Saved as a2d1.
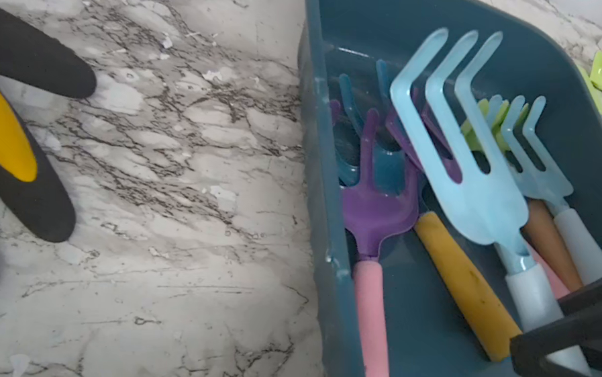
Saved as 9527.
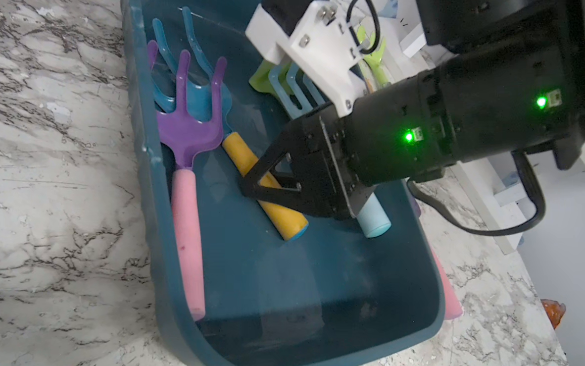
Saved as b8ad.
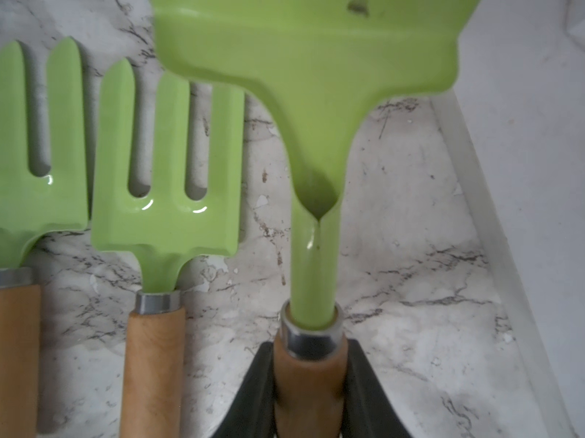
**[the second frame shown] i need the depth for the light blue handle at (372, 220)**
about 321 millimetres

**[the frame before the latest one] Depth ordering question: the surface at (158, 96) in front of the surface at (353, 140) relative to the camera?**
no

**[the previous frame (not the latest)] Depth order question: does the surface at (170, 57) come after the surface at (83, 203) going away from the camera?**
yes

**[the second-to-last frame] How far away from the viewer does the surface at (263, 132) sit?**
about 345 millimetres

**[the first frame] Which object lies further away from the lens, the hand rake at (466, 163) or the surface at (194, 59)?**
the surface at (194, 59)

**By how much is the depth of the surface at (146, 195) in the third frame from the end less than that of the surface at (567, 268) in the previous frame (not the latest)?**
418 millimetres

